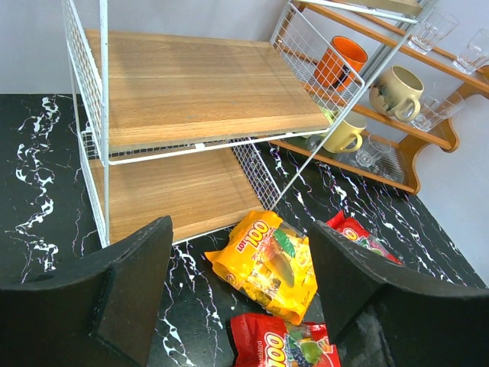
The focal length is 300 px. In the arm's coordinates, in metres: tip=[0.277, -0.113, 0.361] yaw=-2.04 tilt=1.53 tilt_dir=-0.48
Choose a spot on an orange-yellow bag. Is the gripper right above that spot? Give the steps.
Orange-yellow bag: at (265, 261)
Where the gripper would land: (158, 346)
Offset right in the picture ≈ 0.135 m
Offset up in the picture ≈ 0.119 m
Picture right, in the arm's axes = (cos(yaw), sin(yaw)) = (cos(-2.04), sin(-2.04)) = (-0.452, -0.892)
Picture up, in the arm's axes = (-sin(yaw), cos(yaw)) = (0.892, -0.452)
Move = offset right × picture right + offset up × picture up = 0.135 × (-0.452, -0.892) + 0.119 × (0.892, -0.452) = (0.045, -0.174) m
Goal = tip + move = (0.277, -0.113) + (0.045, -0.174) = (0.322, -0.287) m
Distance to move = √(0.045² + (-0.174)²) = 0.180 m
Lined up (within 0.02 m)? 0.180 ≥ 0.02, so no
